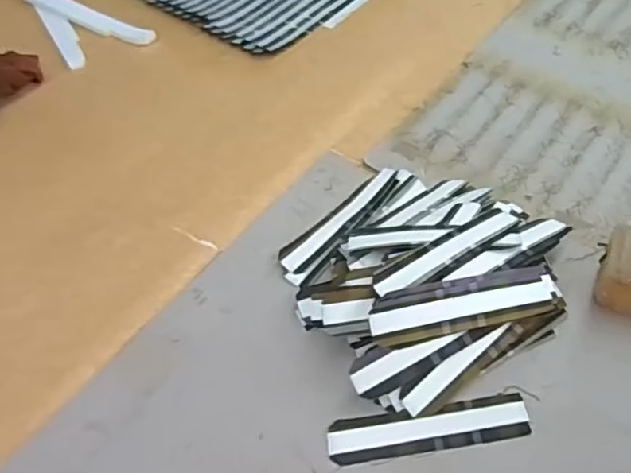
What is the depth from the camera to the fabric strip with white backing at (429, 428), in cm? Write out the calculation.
Edges: (326, 446), (528, 413)
Real span across the line of sight ≈ 14.9 cm
Span in pixels = √((528 − 326)² + (446 − 413)²) = 205 px
Focal length ≈ 610 px
Distance = focal length × real span / span in pixels = 610 × 14.9 / 205 = 44.3 cm
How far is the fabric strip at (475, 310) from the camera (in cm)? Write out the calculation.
Edges: (368, 325), (558, 285)
Real span across the line of sight ≈ 14.6 cm
Span in pixels = √((558 − 368)² + (325 − 285)²) = 194 px
Distance = focal length × real span / span in pixels = 610 × 14.6 / 194 = 45.9 cm
